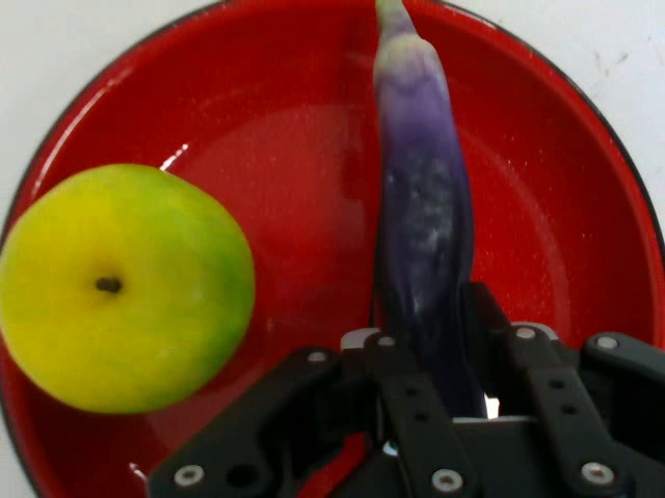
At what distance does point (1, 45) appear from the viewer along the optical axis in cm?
28.0

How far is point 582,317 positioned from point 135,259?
168 millimetres

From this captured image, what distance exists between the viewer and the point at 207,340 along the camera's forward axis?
0.198 meters

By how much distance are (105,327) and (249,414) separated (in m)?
0.086

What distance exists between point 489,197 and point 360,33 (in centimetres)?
8.6

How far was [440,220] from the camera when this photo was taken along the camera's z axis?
19.0 cm

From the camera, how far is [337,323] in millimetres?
256

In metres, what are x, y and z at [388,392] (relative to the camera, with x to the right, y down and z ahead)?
(0.010, 0.028, 0.120)

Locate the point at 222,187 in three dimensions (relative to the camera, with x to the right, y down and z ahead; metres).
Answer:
(-0.047, -0.026, 0.268)

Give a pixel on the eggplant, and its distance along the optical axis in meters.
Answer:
(422, 227), 0.190 meters

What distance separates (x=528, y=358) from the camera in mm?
136

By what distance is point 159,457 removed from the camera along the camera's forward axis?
0.247 metres

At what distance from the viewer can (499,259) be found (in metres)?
0.257

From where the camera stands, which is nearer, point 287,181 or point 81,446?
point 81,446

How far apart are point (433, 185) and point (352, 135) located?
0.284ft

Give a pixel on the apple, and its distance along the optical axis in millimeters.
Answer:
(120, 286), 192 millimeters

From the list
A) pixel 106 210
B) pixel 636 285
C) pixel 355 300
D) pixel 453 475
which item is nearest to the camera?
pixel 453 475

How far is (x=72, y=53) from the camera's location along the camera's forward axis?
28.0 cm

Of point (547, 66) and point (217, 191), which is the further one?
point (217, 191)
